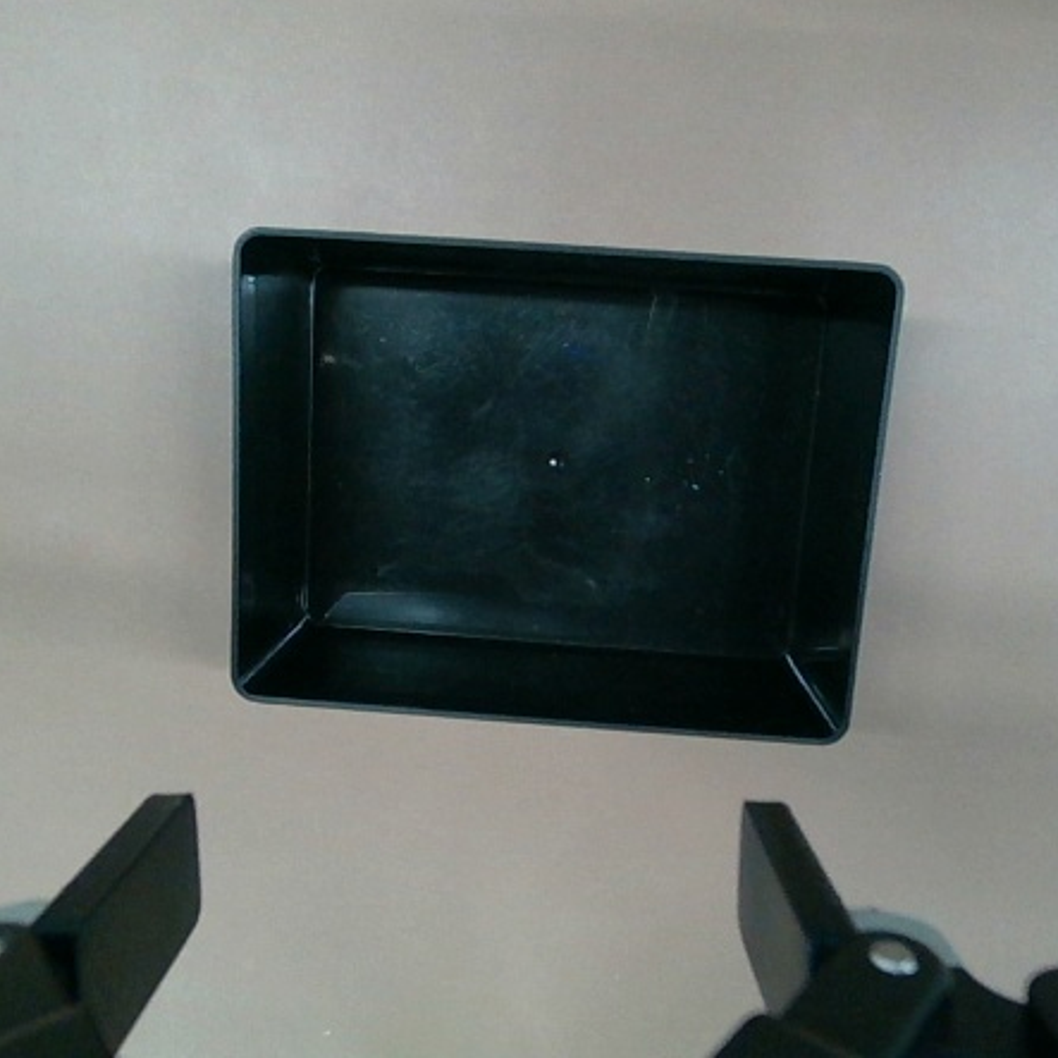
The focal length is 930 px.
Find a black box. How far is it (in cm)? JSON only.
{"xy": [562, 488], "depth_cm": 56.5}
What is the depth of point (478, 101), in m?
0.532
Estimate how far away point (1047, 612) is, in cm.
56.2
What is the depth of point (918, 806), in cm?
58.6
